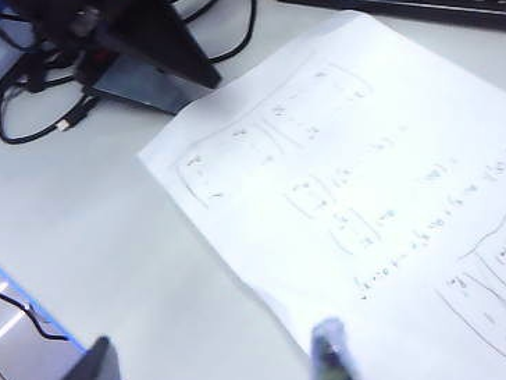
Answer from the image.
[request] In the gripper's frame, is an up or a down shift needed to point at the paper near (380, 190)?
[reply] down
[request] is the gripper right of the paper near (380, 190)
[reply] No.
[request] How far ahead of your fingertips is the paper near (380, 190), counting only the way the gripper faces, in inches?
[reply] 9.5
